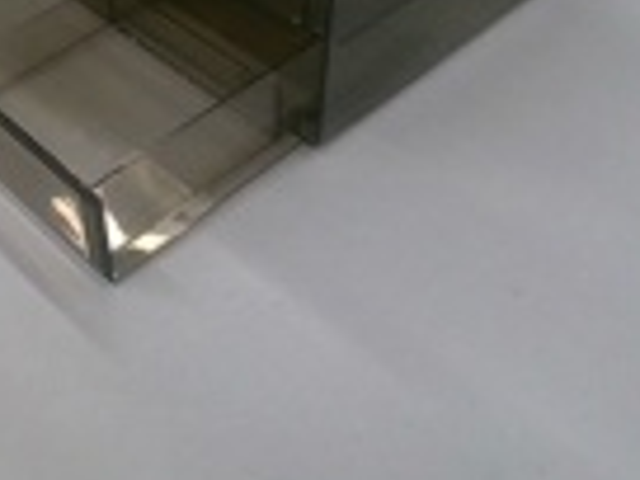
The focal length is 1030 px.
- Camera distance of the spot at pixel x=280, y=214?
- 27.3 cm
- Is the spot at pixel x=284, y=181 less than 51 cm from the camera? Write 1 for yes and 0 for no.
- 1
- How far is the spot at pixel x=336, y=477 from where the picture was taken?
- 22.5 cm
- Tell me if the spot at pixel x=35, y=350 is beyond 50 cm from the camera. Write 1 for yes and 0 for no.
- 0
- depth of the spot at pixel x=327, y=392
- 23.9 cm
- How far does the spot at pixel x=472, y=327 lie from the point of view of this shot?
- 25.4 cm
